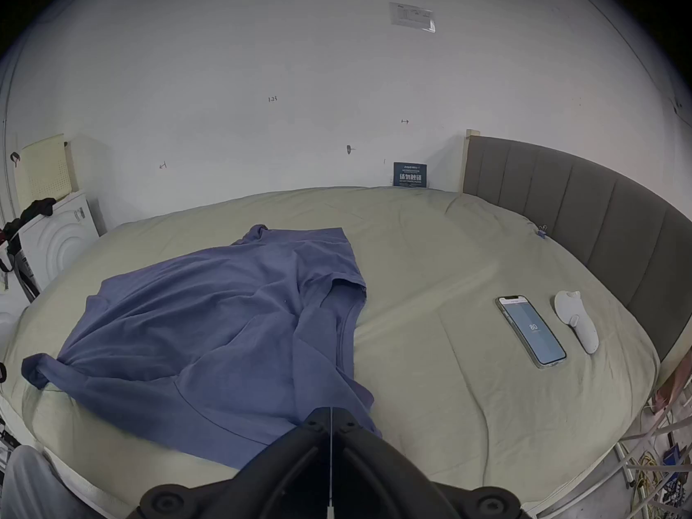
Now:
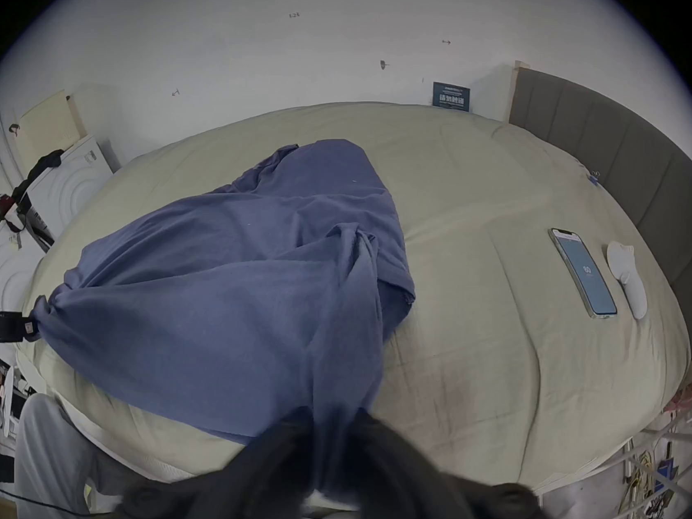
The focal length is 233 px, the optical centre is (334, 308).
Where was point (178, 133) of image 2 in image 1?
[163, 206]
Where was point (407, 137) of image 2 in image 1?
[369, 228]
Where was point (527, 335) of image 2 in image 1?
[474, 399]
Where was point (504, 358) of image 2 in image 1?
[453, 421]
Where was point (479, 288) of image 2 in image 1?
[429, 368]
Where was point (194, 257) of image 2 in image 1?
[189, 347]
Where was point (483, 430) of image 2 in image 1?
[440, 478]
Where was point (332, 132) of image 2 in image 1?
[304, 225]
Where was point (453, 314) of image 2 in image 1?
[407, 393]
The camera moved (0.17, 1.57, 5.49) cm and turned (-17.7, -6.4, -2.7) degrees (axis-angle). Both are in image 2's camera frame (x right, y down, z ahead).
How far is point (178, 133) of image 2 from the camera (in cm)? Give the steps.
In image 1: (163, 206)
Lens distortion: too large to triangulate
Depth by eye ≈ 81.6 cm
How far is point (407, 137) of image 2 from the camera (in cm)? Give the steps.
In image 1: (369, 228)
Lens distortion: too large to triangulate
Depth by eye ≈ 38.4 cm
